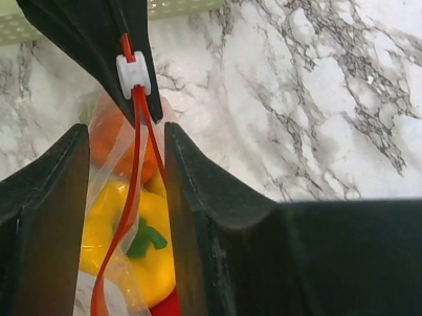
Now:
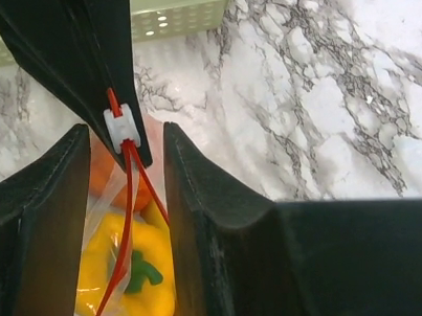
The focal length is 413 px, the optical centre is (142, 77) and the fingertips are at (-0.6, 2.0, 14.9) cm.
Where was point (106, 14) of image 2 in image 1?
out of view
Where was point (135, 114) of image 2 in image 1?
[148, 62]
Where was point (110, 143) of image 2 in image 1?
[120, 92]
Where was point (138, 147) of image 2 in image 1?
[148, 95]
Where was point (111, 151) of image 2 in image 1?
[120, 102]
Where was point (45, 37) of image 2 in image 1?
out of view
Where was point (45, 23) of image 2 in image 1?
out of view
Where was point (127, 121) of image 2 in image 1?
[140, 67]
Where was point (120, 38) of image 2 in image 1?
out of view
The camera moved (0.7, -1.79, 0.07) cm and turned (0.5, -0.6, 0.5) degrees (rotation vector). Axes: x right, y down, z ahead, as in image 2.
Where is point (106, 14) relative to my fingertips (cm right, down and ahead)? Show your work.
Same point in image 1: out of view, so can't triangulate
Depth by eye ~ 13.9 cm
Right of the camera = (x - centre x) * depth / focal length = (106 - 142) * 13.9 / 413 = -1.2 cm
Down from the camera = (y - centre y) * depth / focal length = (14 - 77) * 13.9 / 413 = -2.1 cm
From the fingertips = (right, down, depth) - fingertips = (-1.2, -2.1, 13.9) - (-0.6, 2.0, 14.9) = (-0.6, -4.1, -1.0) cm
Between the fingers? no
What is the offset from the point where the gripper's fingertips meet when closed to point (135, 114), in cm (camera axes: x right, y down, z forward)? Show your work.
Same point in image 1: (148, 62)
Lens distortion: small
With the camera's turn undone = (148, 62) rotated by (-0.5, 0.6, -0.5) degrees = (152, 66)
Parallax in y = 66 - 114 = -48 px
Pixels from centre = 66 - 77 = -11 px
Depth = (focal length * move down - pixels from centre * move ahead) / parallax = (413 * (-1.79) - (-11) * 0.07) / (-48) = (-739.27 - (-0.77)) / (-48) = -738.5 / (-48) = 15.4 cm
Right of the camera = (x - centre x) * depth / focal length = (135 - 142) * 15.4 / 413 = -0.3 cm
Down from the camera = (y - centre y) * depth / focal length = (114 - 77) * 15.4 / 413 = 1.4 cm
From the fingertips = (right, down, depth) - fingertips = (-0.3, 1.4, 15.4) - (-0.6, 2.0, 14.9) = (0.3, -0.6, 0.5) cm
Between the fingers? maybe
